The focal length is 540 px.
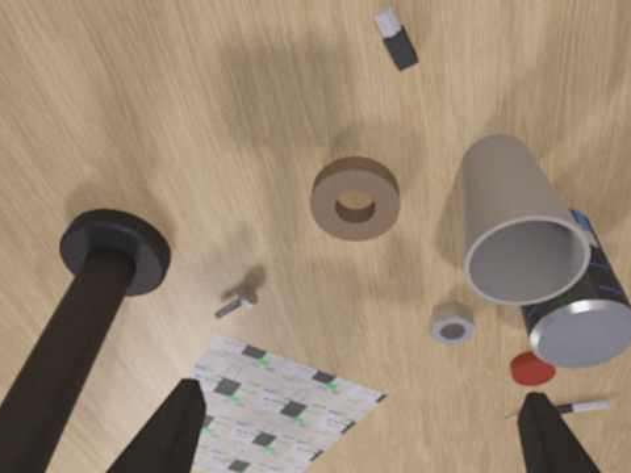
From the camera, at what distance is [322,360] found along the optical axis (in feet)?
1.916

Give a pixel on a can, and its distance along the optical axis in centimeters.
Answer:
(584, 314), 34.9 centimeters

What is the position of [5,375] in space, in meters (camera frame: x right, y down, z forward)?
(-0.350, 0.158, 0.643)

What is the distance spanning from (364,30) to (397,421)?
0.475m

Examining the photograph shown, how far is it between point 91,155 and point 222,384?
0.308 m

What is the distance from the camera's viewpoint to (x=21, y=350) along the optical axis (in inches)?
23.99

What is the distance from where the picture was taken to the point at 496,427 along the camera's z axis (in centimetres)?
64.8

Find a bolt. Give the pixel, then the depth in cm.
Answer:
(245, 298), 50.3 cm

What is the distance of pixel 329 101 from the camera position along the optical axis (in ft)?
1.263

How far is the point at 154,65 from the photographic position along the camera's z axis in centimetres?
37.9

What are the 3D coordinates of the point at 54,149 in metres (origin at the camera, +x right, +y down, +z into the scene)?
(-0.200, -0.067, 0.433)

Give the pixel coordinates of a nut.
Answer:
(451, 315)

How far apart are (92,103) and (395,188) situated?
0.229 meters

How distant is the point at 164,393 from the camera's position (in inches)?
25.46

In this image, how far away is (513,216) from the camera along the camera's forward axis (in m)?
0.303

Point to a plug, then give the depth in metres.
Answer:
(396,40), 0.340 metres

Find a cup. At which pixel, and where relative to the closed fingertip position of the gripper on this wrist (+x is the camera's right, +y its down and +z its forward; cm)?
(519, 247), offset (13.4, -3.3, 23.7)

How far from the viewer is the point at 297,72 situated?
1.224 feet

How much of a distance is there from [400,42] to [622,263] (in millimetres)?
289
